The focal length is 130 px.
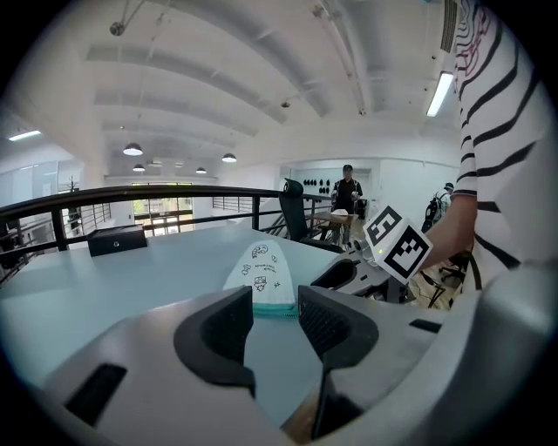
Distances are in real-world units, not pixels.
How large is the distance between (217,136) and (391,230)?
20.469ft

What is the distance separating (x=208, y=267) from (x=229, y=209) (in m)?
6.594

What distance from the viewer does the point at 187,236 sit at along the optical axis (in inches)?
23.75

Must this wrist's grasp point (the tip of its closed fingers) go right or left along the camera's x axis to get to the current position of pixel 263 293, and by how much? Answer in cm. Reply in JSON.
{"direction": "left", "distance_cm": 3.4}

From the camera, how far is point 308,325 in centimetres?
8.2

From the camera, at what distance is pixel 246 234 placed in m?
0.712

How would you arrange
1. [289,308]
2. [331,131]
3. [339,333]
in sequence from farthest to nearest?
[331,131] → [289,308] → [339,333]

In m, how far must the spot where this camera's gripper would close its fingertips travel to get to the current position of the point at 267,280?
0.148

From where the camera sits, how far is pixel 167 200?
212.20 inches

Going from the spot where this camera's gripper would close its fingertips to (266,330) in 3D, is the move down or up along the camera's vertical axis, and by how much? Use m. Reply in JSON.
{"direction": "down", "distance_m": 0.123}

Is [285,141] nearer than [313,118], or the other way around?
[313,118]

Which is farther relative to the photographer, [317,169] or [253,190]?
[317,169]

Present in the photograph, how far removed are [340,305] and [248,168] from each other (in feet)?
20.585

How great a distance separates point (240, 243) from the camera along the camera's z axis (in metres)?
0.574

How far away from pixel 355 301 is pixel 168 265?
0.477 meters

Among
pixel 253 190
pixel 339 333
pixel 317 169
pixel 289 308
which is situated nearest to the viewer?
pixel 339 333

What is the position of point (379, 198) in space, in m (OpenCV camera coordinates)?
(2.845, -0.688, 3.135)

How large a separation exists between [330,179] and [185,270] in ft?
17.889

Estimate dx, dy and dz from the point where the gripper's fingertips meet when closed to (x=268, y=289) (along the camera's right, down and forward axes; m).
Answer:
(-0.024, 0.071, 0.119)

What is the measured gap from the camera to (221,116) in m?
3.547

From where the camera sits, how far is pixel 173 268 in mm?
320

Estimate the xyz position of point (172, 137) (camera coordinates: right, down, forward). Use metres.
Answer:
(-4.125, -3.353, 3.802)

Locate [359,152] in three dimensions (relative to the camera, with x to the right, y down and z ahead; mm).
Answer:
(2285, -1958, 3102)

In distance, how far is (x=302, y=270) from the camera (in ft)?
1.259

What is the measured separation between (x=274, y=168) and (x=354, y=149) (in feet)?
9.662

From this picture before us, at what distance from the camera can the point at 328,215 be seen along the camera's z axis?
197.7 cm

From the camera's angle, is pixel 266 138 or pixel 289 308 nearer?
pixel 289 308
